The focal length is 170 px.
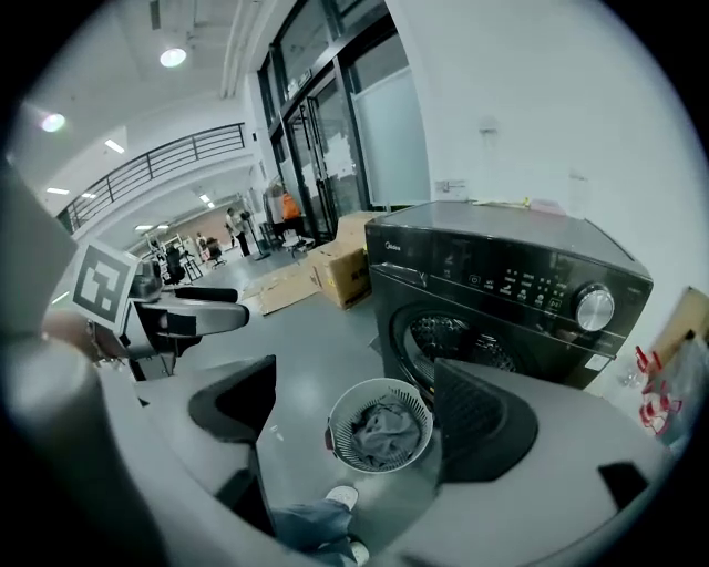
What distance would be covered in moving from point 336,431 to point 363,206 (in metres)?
1.978

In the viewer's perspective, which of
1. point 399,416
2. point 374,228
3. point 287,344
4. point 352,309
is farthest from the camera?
point 352,309

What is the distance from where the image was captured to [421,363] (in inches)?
22.34

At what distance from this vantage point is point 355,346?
1.108 meters

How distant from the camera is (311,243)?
3249 millimetres

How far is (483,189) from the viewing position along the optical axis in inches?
28.36

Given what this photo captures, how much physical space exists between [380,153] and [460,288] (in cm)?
171.3

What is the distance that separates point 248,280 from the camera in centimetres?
254.2

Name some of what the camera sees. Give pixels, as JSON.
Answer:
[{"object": "railed mezzanine", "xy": [167, 167]}]

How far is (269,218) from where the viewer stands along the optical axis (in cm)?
322.3

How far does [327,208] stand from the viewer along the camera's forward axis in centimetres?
248.1

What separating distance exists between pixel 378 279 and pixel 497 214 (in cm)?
36.3

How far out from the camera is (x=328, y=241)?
3.036m

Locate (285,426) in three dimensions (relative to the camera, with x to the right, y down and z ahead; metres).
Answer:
(-0.363, 0.772, 0.674)

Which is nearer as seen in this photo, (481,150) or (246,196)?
(481,150)

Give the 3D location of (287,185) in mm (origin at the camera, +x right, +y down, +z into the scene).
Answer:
(-1429, -2033, 3157)

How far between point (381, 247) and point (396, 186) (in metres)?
1.422

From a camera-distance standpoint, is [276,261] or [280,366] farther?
[276,261]
